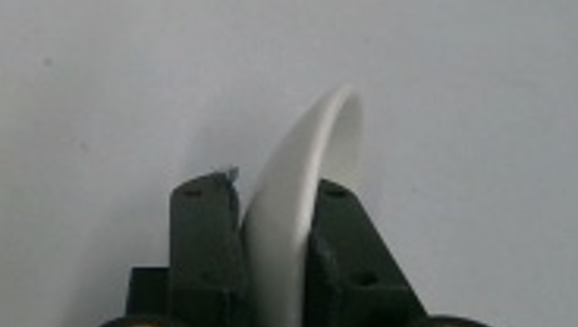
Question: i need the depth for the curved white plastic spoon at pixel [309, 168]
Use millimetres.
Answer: Maybe 97 millimeters.

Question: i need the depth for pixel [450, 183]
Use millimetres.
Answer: Maybe 147 millimeters.

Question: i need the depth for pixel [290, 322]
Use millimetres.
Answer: Maybe 87 millimeters.

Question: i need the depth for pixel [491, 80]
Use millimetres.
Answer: Maybe 163 millimeters.

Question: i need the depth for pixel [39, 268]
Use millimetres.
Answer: Maybe 119 millimeters.

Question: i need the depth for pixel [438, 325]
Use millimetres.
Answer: Maybe 74 millimeters.

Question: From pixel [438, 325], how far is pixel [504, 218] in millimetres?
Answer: Around 77 millimeters.

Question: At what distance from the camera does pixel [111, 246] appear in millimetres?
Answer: Looks like 124 millimeters.

